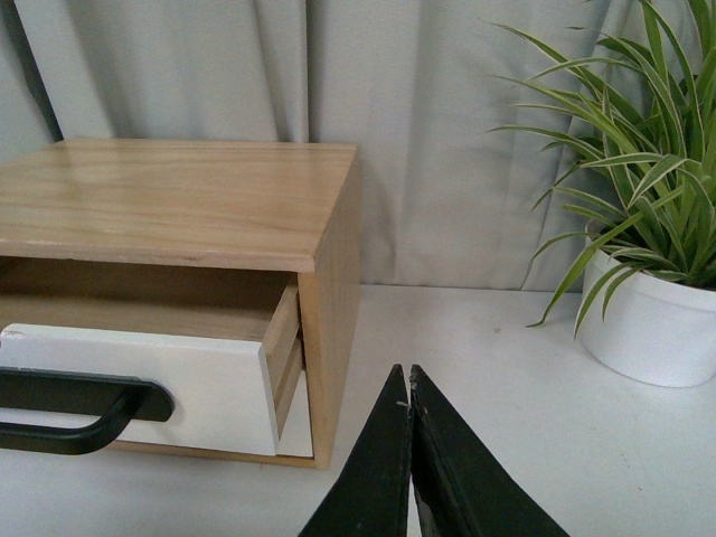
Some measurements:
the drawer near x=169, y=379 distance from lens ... 0.233 m
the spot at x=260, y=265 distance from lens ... 0.280 m
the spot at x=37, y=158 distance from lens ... 0.473 m
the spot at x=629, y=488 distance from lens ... 0.381 m
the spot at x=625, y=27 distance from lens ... 0.431 m
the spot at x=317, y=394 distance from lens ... 0.335 m
